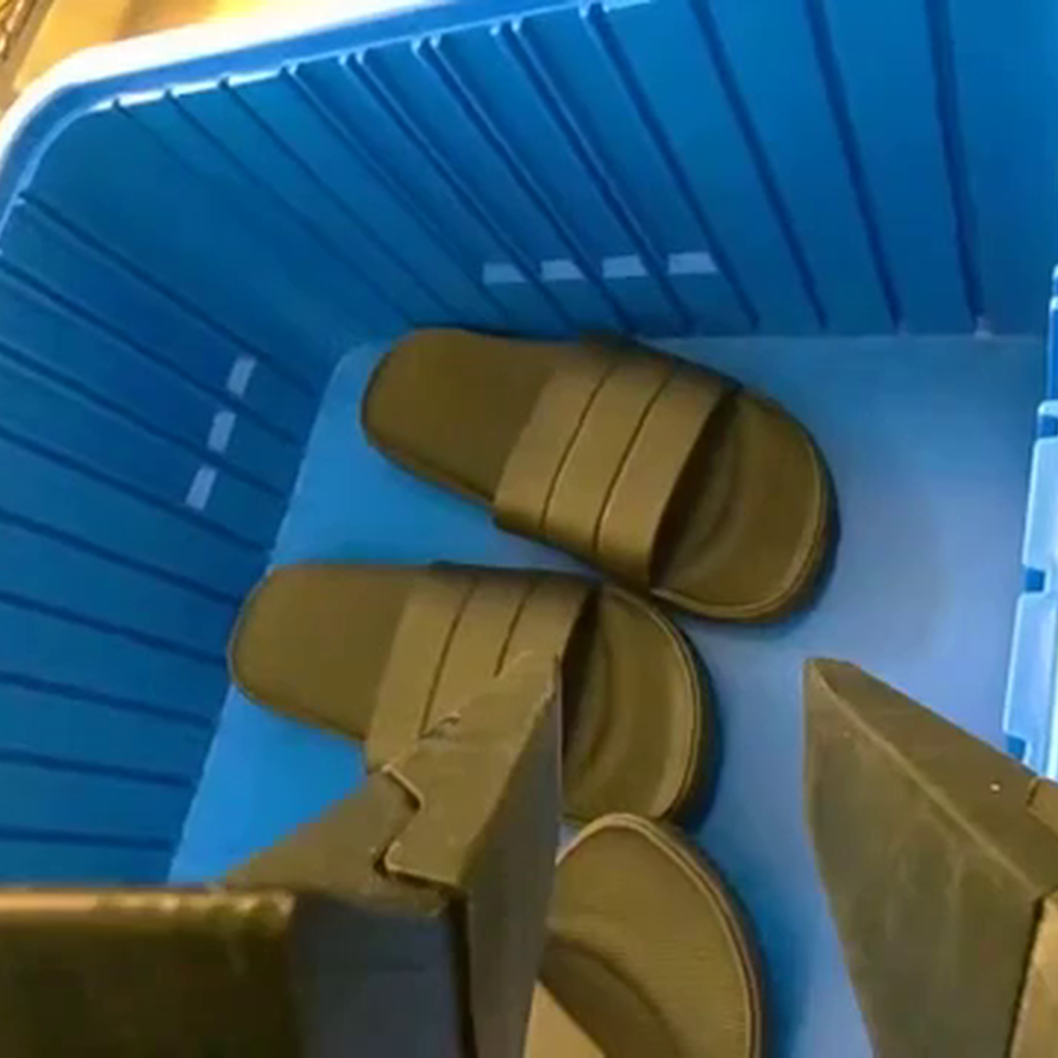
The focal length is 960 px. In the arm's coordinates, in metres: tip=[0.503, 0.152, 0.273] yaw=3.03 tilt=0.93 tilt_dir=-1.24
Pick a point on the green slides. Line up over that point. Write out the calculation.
Green slides: at (603, 474)
Where the gripper would land: (1042, 897)
Error right in the picture ≈ -0.130 m
Error up in the picture ≈ 0.168 m
Picture right, in the arm's axes = (cos(yaw), sin(yaw)) = (cos(3.03), sin(3.03)) = (-0.994, 0.111)
Picture up, in the arm's axes = (-sin(yaw), cos(yaw)) = (-0.111, -0.994)
Move = error right · picture right + error up · picture up = -0.130 · (-0.994, 0.111) + 0.168 · (-0.111, -0.994) = (0.111, -0.181) m
Target = tip + move = (0.503, 0.152) + (0.111, -0.181) = (0.614, -0.029) m
Distance to move = √(0.111² + (-0.181)²) = 0.212 m
Lined up before the move (within 0.02 m)? 0.212 ≥ 0.02, so no
